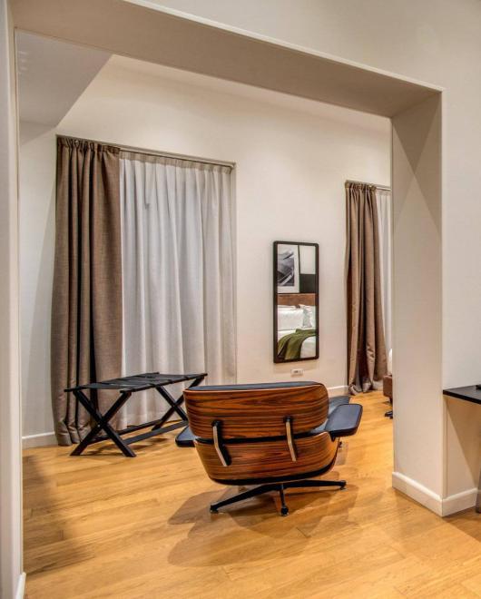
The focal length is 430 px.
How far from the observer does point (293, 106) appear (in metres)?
4.71

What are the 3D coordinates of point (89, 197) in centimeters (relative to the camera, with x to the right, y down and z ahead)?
(-131, -88, 370)

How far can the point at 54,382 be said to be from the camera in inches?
141

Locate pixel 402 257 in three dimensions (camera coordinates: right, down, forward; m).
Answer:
(0.97, -0.25, 2.55)

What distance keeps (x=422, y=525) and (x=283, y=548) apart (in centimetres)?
76

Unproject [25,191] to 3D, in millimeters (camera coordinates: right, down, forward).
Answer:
(-1753, -886, 3498)

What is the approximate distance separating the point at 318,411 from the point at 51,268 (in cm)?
258

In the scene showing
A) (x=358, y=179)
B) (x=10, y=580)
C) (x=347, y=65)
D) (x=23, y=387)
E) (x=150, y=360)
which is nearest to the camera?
(x=10, y=580)

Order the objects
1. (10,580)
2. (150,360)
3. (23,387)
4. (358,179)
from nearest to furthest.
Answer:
(10,580) < (23,387) < (150,360) < (358,179)

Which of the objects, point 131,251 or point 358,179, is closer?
point 131,251

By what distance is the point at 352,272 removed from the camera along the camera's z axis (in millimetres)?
5102

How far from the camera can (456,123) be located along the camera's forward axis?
234 cm

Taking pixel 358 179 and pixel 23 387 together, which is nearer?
pixel 23 387

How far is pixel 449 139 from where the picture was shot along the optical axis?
91.0 inches

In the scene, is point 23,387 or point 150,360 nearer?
point 23,387

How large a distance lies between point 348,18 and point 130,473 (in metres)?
3.03

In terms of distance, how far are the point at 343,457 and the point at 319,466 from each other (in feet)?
3.03

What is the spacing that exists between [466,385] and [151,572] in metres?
1.87

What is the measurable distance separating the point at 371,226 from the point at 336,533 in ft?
12.8

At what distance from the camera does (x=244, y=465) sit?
87.6 inches

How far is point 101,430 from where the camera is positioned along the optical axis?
367 cm

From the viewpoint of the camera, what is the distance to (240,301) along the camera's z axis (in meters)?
4.49

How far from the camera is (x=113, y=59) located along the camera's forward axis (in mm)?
3773
